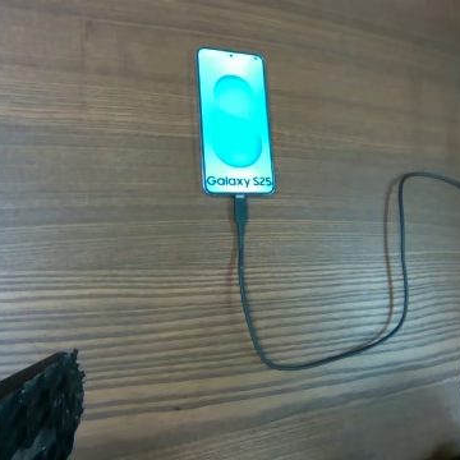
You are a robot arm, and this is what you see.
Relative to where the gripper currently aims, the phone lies 1.8 inches left and 0.1 inches up.
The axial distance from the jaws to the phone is 13.4 inches.
